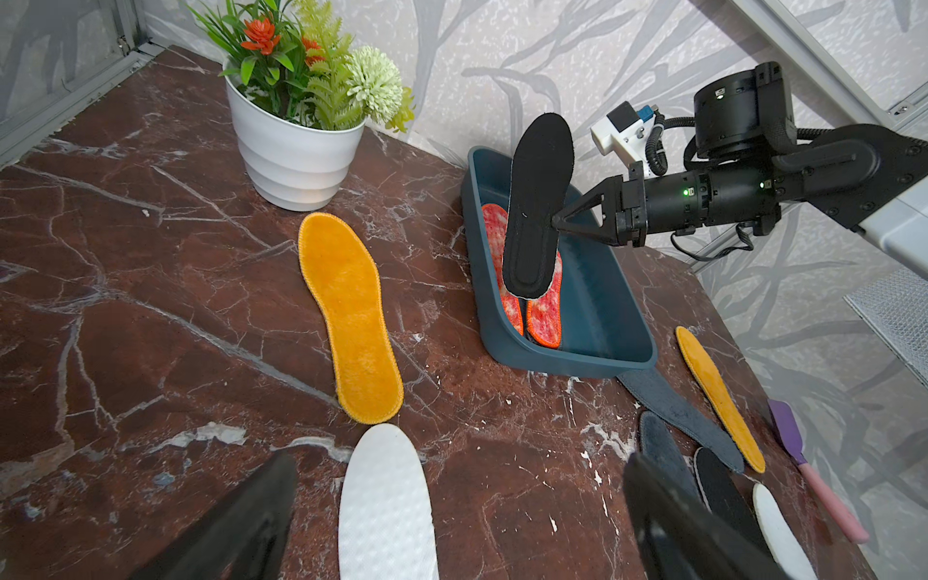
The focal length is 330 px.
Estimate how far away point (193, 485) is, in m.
0.217
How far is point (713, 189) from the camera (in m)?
0.314
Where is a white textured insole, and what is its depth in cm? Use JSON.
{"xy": [384, 506], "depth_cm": 25.5}
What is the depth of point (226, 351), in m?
0.270
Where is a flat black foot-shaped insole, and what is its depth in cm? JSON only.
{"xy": [534, 201], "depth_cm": 38.0}
